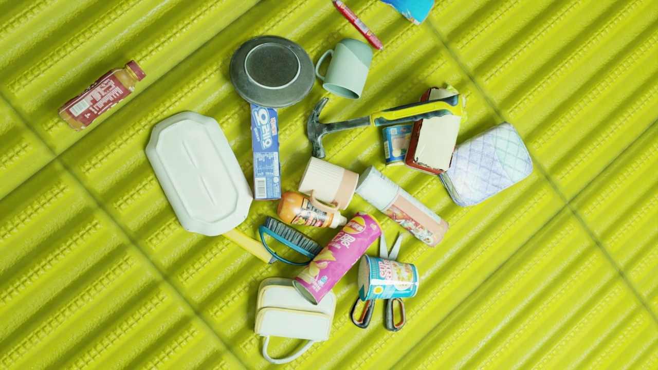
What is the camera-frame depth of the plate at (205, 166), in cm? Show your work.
Opposite edges: (170, 116), (228, 231)
Real size across the view ≈ 26.3 cm
Size in pixels = sqrt((228 - 170)^2 + (231 - 116)^2) = 129 px
Focal length ≈ 470 px
Distance = focal length * real size / size in pixels = 470 * 26.3 / 129 = 95.8 cm
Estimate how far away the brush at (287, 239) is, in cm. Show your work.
Opposite edges: (259, 227), (313, 258)
Real size across the view ≈ 13.1 cm
Size in pixels = sqrt((313 - 259)^2 + (258 - 227)^2) = 62 px
Distance = focal length * real size / size in pixels = 470 * 13.1 / 62 = 99.3 cm
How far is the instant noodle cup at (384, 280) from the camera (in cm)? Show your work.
Opposite edges: (357, 277), (418, 277)
Real size across the view ≈ 12.8 cm
Size in pixels = 418 - 357 = 61 px
Distance = focal length * real size / size in pixels = 470 * 12.8 / 61 = 98.6 cm
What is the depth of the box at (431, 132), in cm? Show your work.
Opposite edges: (446, 89), (425, 172)
Real size across the view ≈ 17.8 cm
Size in pixels = sqrt((446 - 425)^2 + (172 - 89)^2) = 86 px
Distance = focal length * real size / size in pixels = 470 * 17.8 / 86 = 97.3 cm
